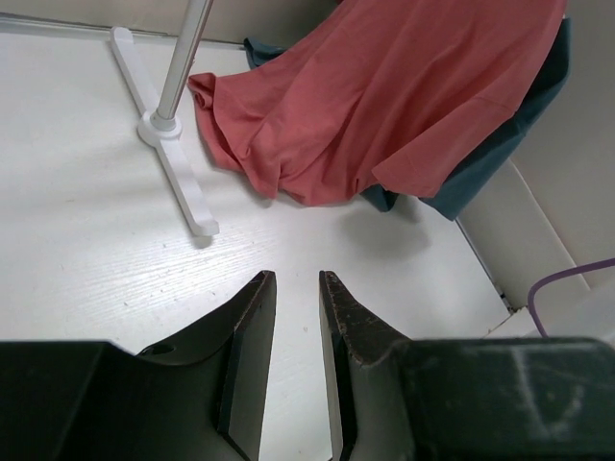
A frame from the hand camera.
### Tell me the distance between the camera and the spot at <518, 280>. Answer in centimeters. Roughly is fine. Tell me briefly.
Somewhere near 83 cm.

### Need depth of the spot at <472, 302> from the camera. Answer in centimeters. Roughly is fine. Tell me briefly.
Depth: 75 cm.

### How far back from the lens is the spot at <322, 350> (centimeters)? Roughly is fine. Answer in a sentence.
I'd say 54 cm.

### Is the spot at <123, 238> farther from the camera than the spot at <573, 148>, or is it the other way around? Answer in a sentence.
The spot at <573, 148> is farther.

### Is the spot at <157, 202> or is the spot at <309, 208> the farther one from the camera? Tell me briefly.
The spot at <309, 208>, I'd say.

